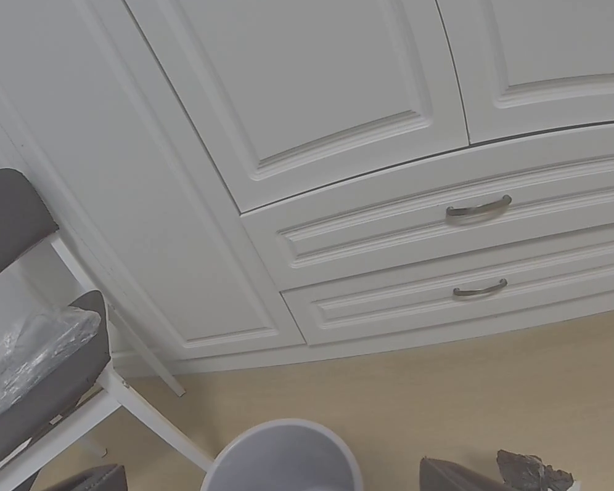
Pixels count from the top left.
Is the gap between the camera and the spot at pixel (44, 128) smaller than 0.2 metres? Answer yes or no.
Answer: No.
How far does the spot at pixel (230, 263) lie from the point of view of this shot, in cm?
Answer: 64.7 centimetres.
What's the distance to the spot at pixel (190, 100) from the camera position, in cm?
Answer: 47.8 centimetres.
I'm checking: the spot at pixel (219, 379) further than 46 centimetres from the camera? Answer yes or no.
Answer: Yes.
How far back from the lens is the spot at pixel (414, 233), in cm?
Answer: 55.8 centimetres.
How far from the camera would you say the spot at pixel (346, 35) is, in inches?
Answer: 16.4 inches.
